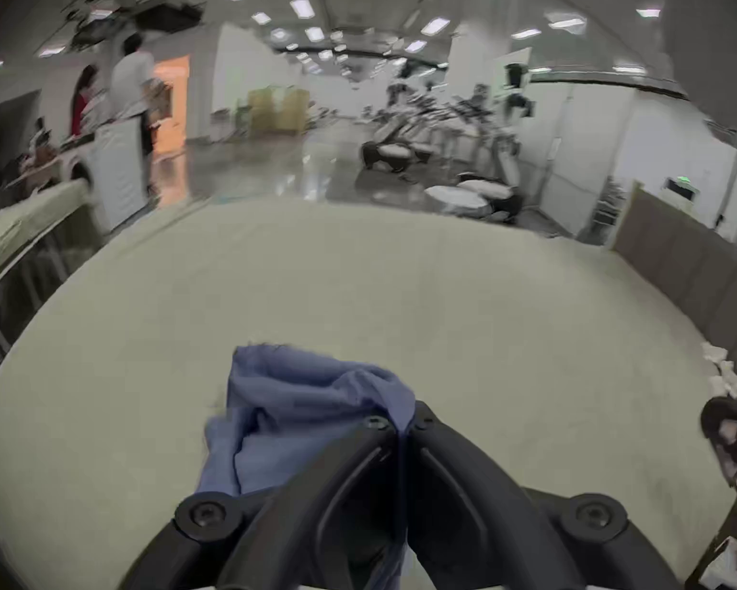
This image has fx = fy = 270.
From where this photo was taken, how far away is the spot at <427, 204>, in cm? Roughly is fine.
130 cm
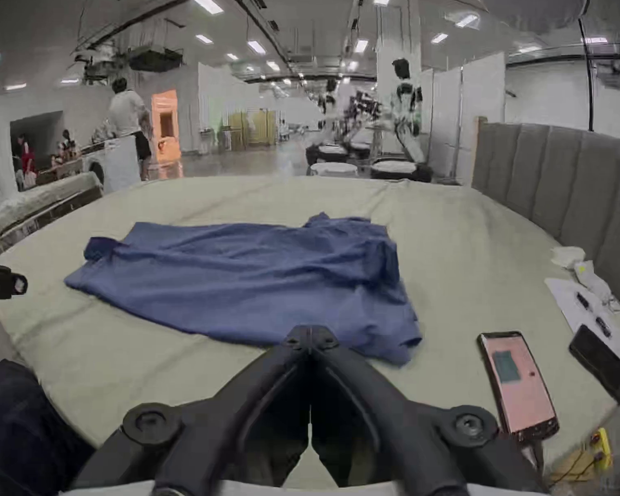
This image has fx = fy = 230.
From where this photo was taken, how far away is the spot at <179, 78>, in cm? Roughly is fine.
512 cm
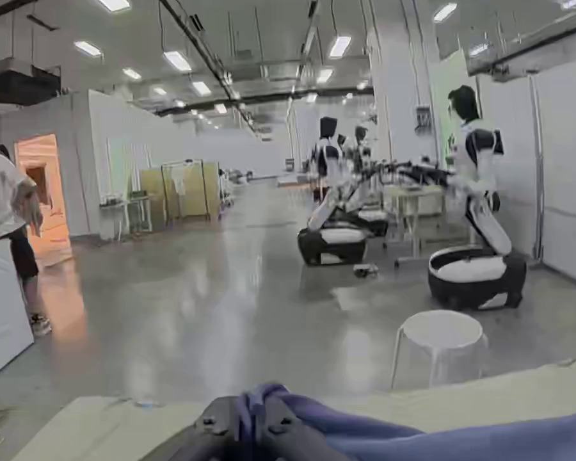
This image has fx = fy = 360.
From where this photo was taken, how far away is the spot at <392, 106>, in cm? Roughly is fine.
548 cm
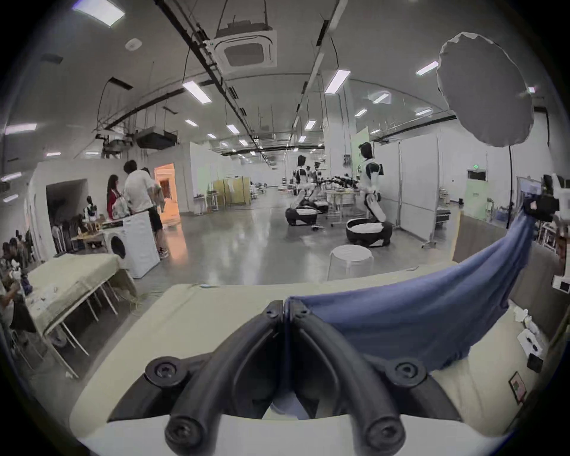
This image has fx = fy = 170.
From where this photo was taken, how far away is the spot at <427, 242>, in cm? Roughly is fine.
208 cm
